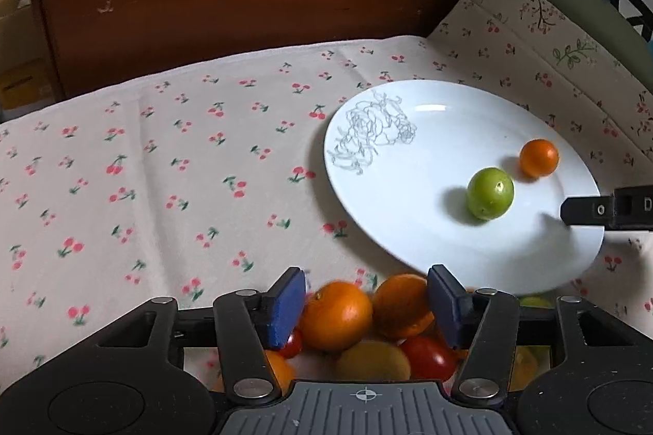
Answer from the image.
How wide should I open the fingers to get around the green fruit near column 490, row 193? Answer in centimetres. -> around 3.0 cm
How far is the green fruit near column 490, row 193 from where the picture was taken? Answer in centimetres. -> around 21.9 cm
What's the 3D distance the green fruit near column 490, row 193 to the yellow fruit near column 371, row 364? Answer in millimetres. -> around 125 mm
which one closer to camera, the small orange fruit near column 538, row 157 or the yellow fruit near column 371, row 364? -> the yellow fruit
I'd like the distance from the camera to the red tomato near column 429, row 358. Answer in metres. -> around 0.146 m
